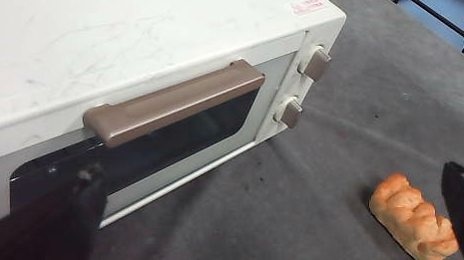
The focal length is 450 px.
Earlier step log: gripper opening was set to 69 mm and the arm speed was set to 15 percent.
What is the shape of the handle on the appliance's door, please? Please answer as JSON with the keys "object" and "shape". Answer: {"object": "door handle", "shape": "long straight bar"}
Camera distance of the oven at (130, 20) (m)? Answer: 0.334
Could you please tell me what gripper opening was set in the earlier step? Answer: The gripper opening was set to 69 mm.
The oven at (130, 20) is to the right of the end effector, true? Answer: no
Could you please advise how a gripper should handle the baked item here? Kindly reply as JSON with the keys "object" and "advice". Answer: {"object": "bread", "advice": "Grip it gently from both sides with light force so that it isn't squashed, then lift it slowly."}
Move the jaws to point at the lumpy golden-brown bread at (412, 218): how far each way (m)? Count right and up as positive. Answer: [0.149, -0.258]
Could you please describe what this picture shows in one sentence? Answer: A white countertop oven with a brown handle and two knobs sits on a dark grey surface, with a lumpy golden-brown piece of bread to its right and dark gripper parts at the edges of the view.
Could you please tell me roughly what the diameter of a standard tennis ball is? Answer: A standard tennis ball is about 6.7 centimetres in diameter.
